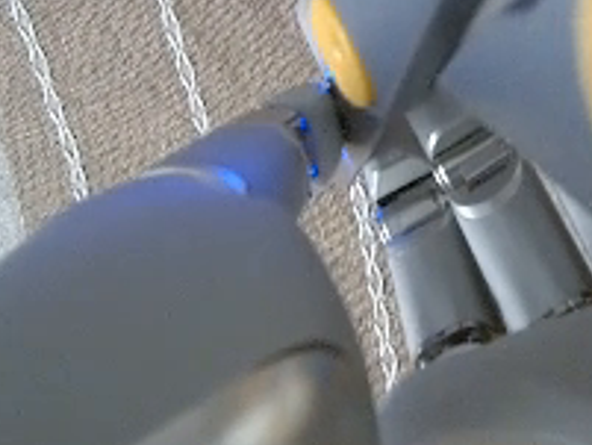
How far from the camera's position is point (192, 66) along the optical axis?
518 mm

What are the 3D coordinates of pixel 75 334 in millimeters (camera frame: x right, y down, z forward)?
(-16, 8, 59)

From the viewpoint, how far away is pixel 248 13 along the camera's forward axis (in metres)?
0.494

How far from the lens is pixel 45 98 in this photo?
56.1 centimetres

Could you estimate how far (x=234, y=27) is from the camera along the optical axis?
0.500 m

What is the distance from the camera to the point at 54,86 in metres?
0.556

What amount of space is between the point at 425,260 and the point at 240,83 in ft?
1.360

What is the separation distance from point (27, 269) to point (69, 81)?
20.29 inches

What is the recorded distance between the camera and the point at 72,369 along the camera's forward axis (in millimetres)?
57

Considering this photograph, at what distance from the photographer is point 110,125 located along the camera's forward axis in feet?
1.813

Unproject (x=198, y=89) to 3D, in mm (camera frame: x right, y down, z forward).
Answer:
(-67, -93, 523)

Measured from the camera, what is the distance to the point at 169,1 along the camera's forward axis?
0.508m

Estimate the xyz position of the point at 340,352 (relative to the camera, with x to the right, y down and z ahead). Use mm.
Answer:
(4, 10, 57)

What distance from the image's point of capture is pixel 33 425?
0.178 ft

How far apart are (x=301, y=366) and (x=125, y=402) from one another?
0.041 ft
